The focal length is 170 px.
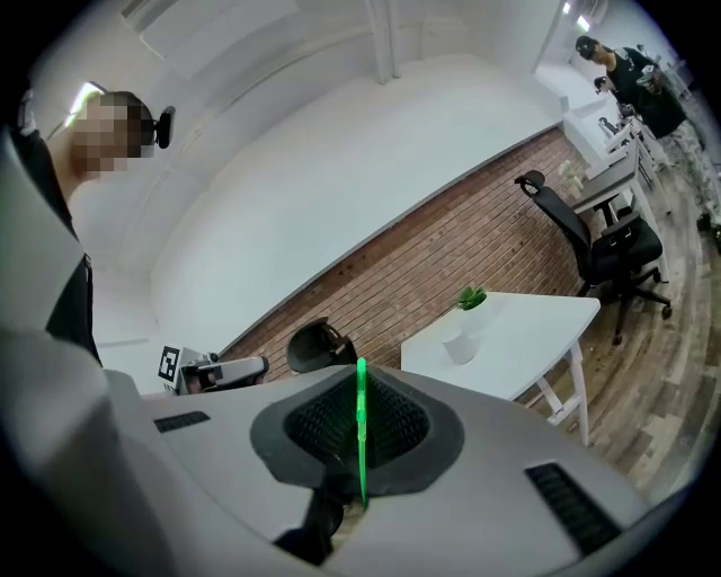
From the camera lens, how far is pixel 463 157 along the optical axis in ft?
3.199

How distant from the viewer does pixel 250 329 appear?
117.3 centimetres

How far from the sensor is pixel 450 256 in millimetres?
1090

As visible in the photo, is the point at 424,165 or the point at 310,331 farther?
the point at 424,165

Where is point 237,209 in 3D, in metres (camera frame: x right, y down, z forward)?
(-1.126, -0.679, 1.253)

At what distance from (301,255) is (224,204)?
1090mm

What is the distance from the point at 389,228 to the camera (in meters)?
1.171

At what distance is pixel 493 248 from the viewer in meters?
1.037

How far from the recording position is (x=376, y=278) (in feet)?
3.811

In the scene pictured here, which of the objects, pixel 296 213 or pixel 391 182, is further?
pixel 296 213

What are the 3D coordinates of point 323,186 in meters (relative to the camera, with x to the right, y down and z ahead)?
(-0.283, -0.714, 1.124)

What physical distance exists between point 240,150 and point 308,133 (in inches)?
33.36

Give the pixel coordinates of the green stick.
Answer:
(361, 434)

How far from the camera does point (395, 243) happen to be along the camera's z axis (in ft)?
3.797

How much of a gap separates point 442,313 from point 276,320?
123.7 cm

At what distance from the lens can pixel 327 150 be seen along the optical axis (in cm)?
114.7

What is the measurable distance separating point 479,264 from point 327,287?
42.96 inches

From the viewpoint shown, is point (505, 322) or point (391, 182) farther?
point (391, 182)
